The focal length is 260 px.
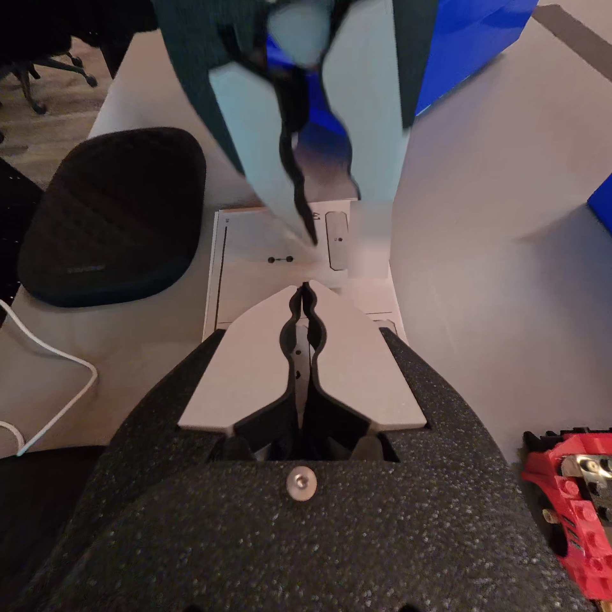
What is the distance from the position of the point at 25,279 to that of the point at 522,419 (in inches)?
12.64

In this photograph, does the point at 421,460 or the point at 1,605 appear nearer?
the point at 421,460

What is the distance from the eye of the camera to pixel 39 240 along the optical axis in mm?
186

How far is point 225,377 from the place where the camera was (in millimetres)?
76

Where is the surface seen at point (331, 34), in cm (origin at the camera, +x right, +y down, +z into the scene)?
(1.0, -10.8, 10.3)

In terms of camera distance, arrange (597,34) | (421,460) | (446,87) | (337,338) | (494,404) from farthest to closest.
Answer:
(597,34) → (446,87) → (494,404) → (337,338) → (421,460)

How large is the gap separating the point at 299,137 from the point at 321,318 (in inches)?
9.21

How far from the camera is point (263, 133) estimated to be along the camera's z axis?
116 millimetres

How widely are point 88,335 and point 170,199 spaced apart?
0.115 metres

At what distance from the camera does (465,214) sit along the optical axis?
0.668 feet

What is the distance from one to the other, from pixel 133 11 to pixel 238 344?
0.842 ft

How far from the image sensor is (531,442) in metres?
0.129

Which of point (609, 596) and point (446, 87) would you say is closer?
point (609, 596)

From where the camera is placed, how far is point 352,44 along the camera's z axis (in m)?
0.091

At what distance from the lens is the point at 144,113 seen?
289 millimetres

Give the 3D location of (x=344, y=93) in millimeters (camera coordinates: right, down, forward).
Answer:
(15, -83, 101)

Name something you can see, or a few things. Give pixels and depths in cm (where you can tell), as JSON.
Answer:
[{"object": "white cable", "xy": [54, 350]}, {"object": "black rounded case", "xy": [112, 215], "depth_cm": 19.4}, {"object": "office chair", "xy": [61, 66], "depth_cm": 175.6}]

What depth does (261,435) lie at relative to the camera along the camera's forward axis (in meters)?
0.070
